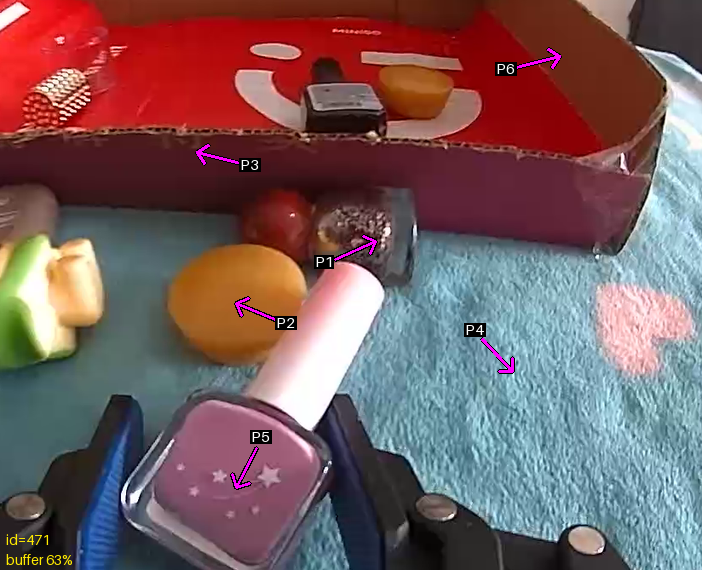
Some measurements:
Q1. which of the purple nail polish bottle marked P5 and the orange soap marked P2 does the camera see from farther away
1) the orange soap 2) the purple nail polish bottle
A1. 1

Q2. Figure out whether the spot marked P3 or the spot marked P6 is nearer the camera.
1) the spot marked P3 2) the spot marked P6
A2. 1

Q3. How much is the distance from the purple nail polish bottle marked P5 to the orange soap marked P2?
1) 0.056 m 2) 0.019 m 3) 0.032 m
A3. 1

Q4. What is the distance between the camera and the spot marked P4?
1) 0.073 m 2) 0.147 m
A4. 2

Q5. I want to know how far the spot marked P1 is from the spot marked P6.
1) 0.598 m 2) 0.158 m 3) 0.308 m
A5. 2

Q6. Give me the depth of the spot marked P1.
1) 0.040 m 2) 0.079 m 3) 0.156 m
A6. 3

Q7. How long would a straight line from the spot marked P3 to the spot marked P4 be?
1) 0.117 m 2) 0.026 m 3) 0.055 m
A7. 1

